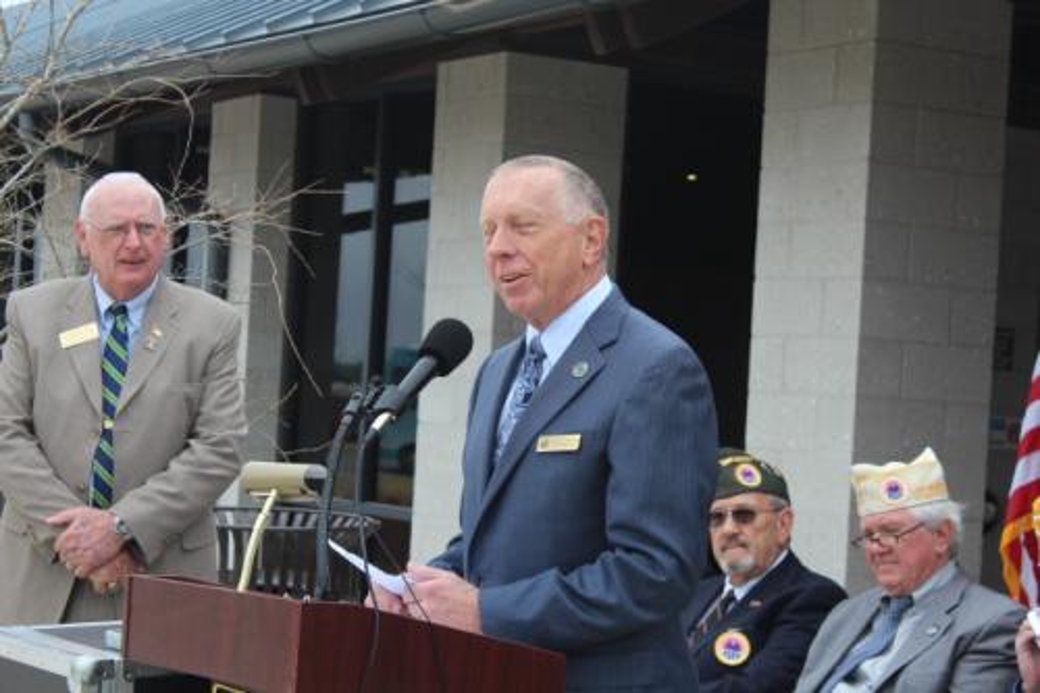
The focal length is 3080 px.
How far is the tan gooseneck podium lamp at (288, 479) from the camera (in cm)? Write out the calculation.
Edges: (239, 478), (324, 481)
Actual size across the line of sight ≈ 16.5 cm
Apparent size = √((324 − 239)² + (481 − 478)²) = 85 px
Distance from the camera = focal length × actual size / apparent size = 3080 × 16.5 / 85 = 597.9 cm
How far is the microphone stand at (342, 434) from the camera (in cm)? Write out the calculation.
Edges: (374, 382), (315, 599)
Actual size across the line of sight ≈ 37.8 cm
Apparent size = √((374 − 315)² + (599 − 382)²) = 225 px
Distance from the camera = focal length × actual size / apparent size = 3080 × 37.8 / 225 = 517.4 cm
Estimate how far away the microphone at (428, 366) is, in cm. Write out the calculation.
Edges: (460, 319), (368, 441)
Actual size across the line of sight ≈ 28.1 cm
Apparent size = √((460 − 368)² + (441 − 319)²) = 153 px
Distance from the camera = focal length × actual size / apparent size = 3080 × 28.1 / 153 = 565.7 cm
